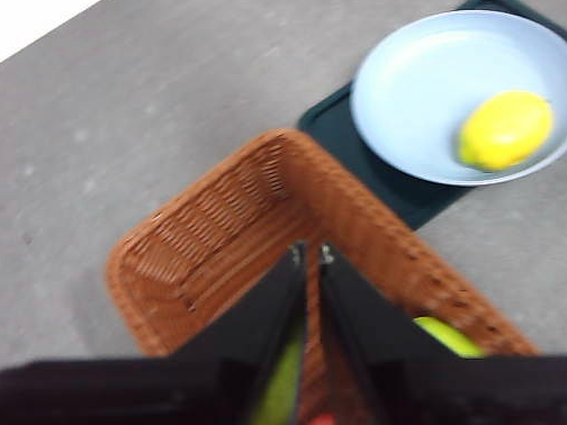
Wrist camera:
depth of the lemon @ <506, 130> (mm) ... 407
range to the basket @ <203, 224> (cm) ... 43.7
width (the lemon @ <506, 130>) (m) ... 0.076
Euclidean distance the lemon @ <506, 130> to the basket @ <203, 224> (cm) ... 26.2
